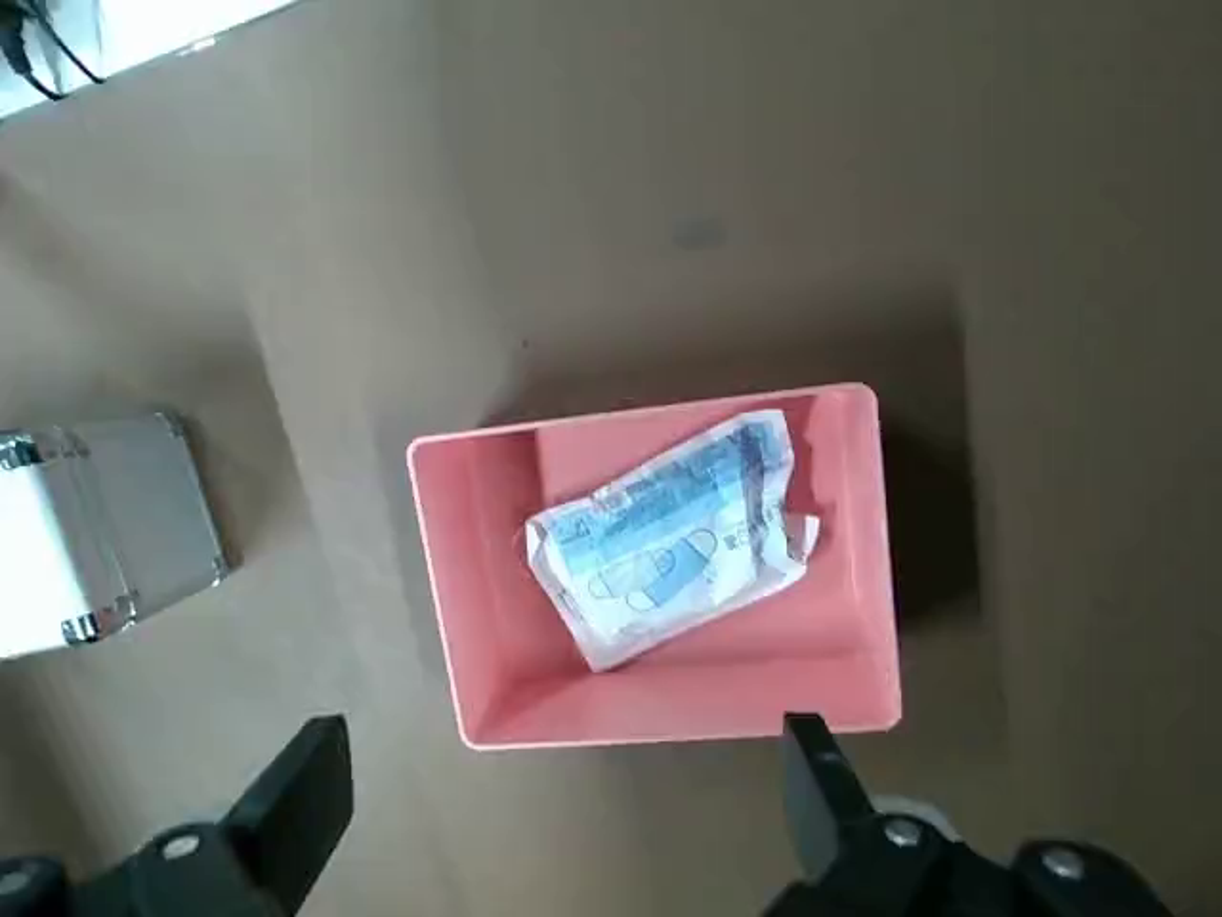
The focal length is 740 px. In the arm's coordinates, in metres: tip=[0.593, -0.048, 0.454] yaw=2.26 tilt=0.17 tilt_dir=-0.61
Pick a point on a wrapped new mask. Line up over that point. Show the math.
Wrapped new mask: pixel (671, 539)
Spot straight below the gripper: (696, 442)
Offset right in the image ~ -0.020 m
Offset up in the image ~ -0.076 m
Image right, in the arm's axes = (cos(yaw), sin(yaw)) = (cos(2.26), sin(2.26)) = (-0.636, 0.772)
Image up, in the arm's axes = (-sin(yaw), cos(yaw)) = (-0.772, -0.636)
Move = offset right * image right + offset up * image up = -0.020 * (-0.636, 0.772) + (-0.076) * (-0.772, -0.636) = (0.071, 0.033) m
New position = tip + move = (0.593, -0.048) + (0.071, 0.033) = (0.664, -0.015) m
Distance to move = sqrt(0.071**2 + 0.033**2) = 0.078 m
Lined up before the move (within 0.02 m)? 0.078 >= 0.02, so no
